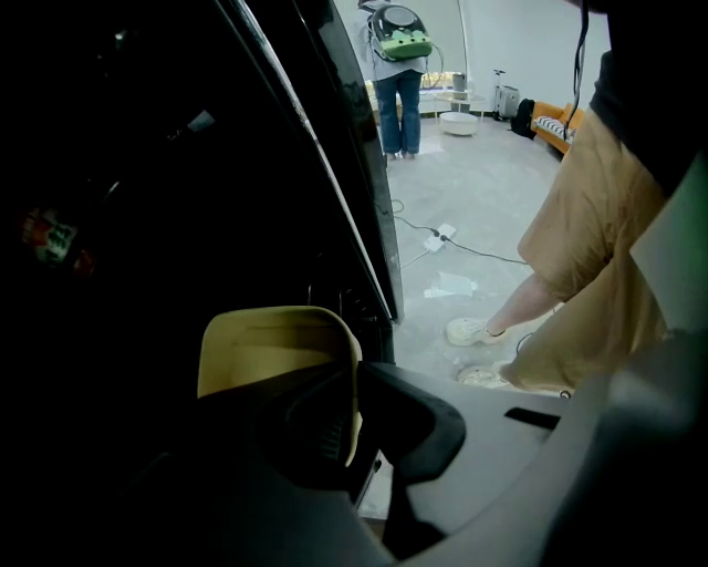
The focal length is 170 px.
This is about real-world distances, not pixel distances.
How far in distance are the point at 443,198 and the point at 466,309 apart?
782 mm

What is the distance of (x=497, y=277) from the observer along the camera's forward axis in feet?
2.271

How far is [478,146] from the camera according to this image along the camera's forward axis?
1.236 metres

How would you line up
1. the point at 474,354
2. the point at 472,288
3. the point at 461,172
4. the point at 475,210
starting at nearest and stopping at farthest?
the point at 474,354 < the point at 472,288 < the point at 475,210 < the point at 461,172

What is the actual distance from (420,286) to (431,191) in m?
0.773

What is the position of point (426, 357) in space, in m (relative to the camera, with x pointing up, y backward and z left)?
(-0.328, -0.635, -0.309)

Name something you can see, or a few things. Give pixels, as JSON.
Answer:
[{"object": "yellow container", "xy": [276, 349]}]

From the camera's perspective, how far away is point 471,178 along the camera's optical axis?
1.039 meters

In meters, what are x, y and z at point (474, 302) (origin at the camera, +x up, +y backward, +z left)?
(-0.109, -0.678, -0.564)

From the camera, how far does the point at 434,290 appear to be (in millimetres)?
757

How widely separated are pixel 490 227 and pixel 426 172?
0.723m

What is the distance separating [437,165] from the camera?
47.31 inches

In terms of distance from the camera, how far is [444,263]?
0.807 m

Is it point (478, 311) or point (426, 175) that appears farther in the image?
point (426, 175)

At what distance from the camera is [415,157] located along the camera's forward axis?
1323mm

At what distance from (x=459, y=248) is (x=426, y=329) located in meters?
0.486

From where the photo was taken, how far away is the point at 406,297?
2.541ft

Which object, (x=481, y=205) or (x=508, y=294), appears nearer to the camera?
(x=508, y=294)
